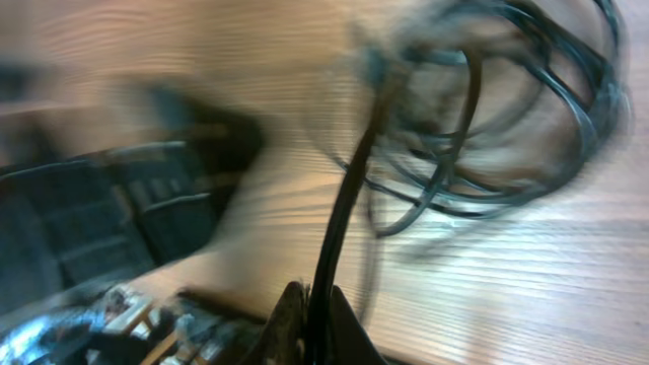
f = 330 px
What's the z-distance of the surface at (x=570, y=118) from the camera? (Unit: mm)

around 183 millimeters

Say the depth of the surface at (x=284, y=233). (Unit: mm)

around 333 millimeters

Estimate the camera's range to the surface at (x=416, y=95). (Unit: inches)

around 8.6 inches

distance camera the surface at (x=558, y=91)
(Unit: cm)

around 18.1 centimeters

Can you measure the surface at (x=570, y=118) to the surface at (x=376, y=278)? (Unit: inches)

around 7.6 inches

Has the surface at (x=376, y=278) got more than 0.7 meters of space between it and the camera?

no

